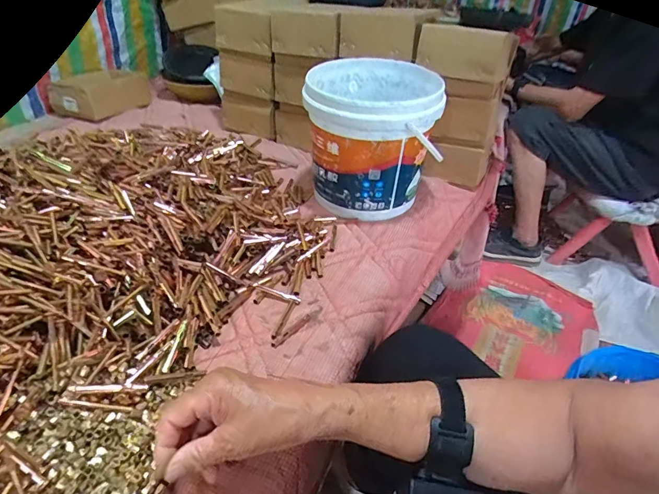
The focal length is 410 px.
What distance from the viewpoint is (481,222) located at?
3.473 feet

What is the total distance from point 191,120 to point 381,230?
57.2 cm

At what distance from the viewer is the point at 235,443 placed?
311 mm

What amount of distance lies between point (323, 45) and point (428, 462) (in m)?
0.656

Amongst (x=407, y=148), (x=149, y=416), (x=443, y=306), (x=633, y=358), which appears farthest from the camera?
(x=443, y=306)

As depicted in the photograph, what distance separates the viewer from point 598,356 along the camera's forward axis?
78.9cm

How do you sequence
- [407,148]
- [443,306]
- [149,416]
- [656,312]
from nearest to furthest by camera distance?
[149,416], [407,148], [443,306], [656,312]

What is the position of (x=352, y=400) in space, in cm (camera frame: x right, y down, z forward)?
(1.8, 12.6, 33.7)

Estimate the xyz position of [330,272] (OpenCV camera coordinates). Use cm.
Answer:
(0.1, 3.5, 56.2)

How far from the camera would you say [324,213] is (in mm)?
687

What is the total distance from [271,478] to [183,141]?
62.0cm

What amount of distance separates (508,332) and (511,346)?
2.05 inches

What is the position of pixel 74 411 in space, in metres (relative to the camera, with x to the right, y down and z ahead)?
(-0.227, 0.146, 0.366)

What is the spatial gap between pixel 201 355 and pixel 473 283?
90.0cm

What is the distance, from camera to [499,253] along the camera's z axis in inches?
54.62

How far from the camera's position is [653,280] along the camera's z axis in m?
1.453

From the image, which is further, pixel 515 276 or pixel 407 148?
pixel 515 276

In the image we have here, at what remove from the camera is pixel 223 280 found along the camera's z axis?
536 mm

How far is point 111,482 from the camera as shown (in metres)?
0.332

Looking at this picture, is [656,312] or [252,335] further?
[656,312]

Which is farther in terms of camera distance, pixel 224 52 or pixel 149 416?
pixel 224 52

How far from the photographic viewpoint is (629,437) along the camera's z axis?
29.7 centimetres

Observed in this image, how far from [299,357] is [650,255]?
1444 mm
